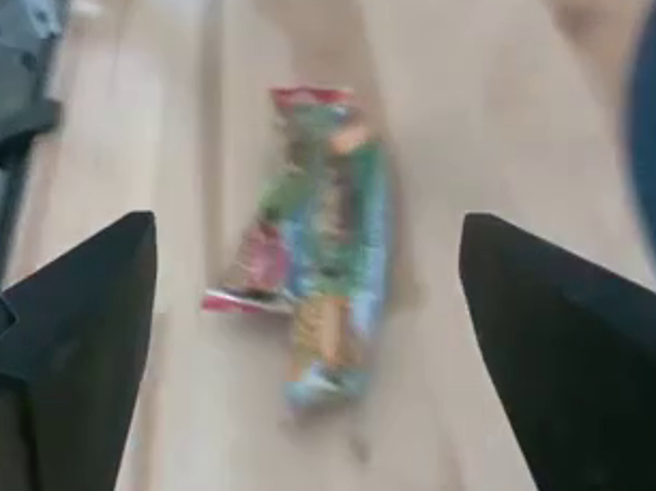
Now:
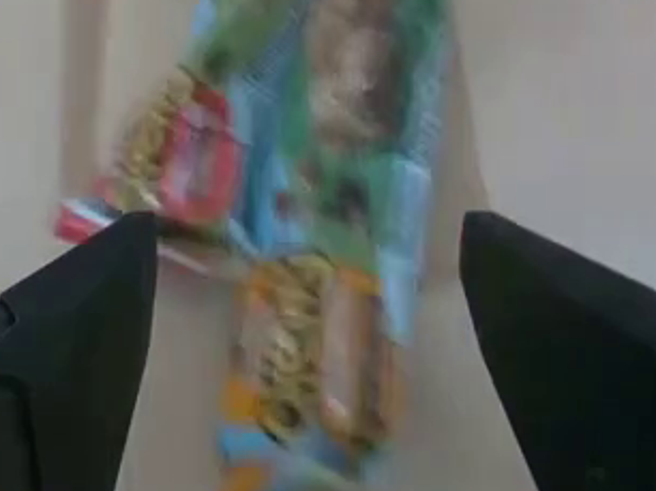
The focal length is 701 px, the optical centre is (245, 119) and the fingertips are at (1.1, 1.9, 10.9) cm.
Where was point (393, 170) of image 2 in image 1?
[360, 251]
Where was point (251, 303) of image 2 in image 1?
[292, 321]
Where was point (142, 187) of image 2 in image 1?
[241, 277]
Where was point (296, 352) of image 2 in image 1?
[309, 334]
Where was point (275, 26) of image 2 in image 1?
[304, 195]
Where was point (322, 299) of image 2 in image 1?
[322, 311]
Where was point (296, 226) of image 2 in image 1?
[310, 281]
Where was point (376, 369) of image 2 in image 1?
[347, 338]
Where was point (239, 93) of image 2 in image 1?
[286, 228]
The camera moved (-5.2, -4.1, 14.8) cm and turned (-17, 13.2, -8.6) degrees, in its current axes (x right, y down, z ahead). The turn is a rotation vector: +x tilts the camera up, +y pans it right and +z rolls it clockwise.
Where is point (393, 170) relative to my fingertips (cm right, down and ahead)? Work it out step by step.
Match in image 1: (360, 251)
Lens distortion: small
Corrected for the turn = (360, 251) rotated by (17, -13.2, 8.6) degrees = (191, 44)
Disparity in x = 191 - 393 = -202 px
Pixels from centre = 191 - 245 = -54 px
Depth = (focal length * move right - pixels from centre * move ahead) / disparity = (701 * (-5.2) - (-54) * 14.8) / (-202) = (-3645.2 - (-799.2)) / (-202) = -2846 / (-202) = 14.1 cm
Right of the camera = (x - centre x) * depth / focal length = (393 - 245) * 14.1 / 701 = 3.0 cm
Down from the camera = (y - centre y) * depth / focal length = (170 - 119) * 14.1 / 701 = 1.0 cm
From the fingertips = (right, down, depth) - fingertips = (3.0, 1.0, 14.1) - (1.1, 1.9, 10.9) = (1.9, -0.9, 3.2) cm
Between the fingers? no
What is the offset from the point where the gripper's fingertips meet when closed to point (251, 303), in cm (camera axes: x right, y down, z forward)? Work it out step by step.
Match in image 1: (292, 321)
Lens distortion: small
Corrected for the turn = (292, 321) rotated by (17, -13.2, 8.6) degrees = (115, 101)
Disparity in y = 101 - 303 = -202 px
Pixels from centre = 101 - 119 = -18 px
Depth = (focal length * move down - pixels from centre * move ahead) / disparity = (701 * (-4.1) - (-18) * 14.8) / (-202) = (-2874.1 - (-266.4)) / (-202) = -2607.7 / (-202) = 12.9 cm
Right of the camera = (x - centre x) * depth / focal length = (251 - 245) * 12.9 / 701 = 0.1 cm
Down from the camera = (y - centre y) * depth / focal length = (303 - 119) * 12.9 / 701 = 3.4 cm
From the fingertips = (right, down, depth) - fingertips = (0.1, 3.4, 12.9) - (1.1, 1.9, 10.9) = (-1.0, 1.5, 2.0) cm
Between the fingers? no
